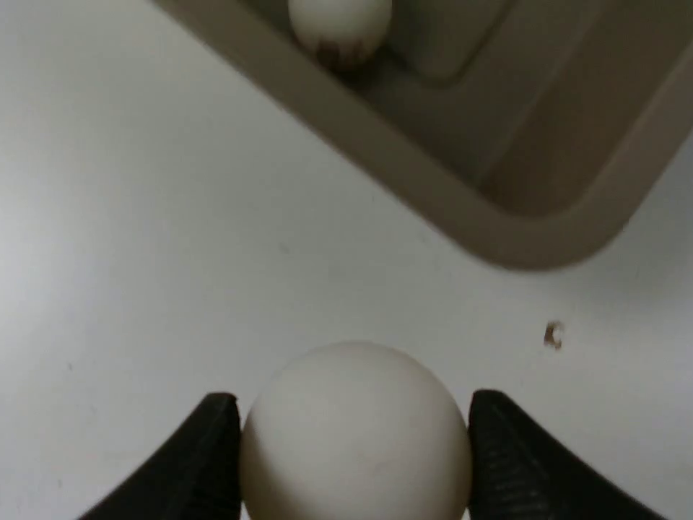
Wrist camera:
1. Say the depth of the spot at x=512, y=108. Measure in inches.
11.1 in.
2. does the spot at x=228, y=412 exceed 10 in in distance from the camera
No.
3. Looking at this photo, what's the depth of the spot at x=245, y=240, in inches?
10.8 in.
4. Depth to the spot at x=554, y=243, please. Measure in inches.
7.4 in.
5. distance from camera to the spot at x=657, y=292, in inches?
11.2 in.
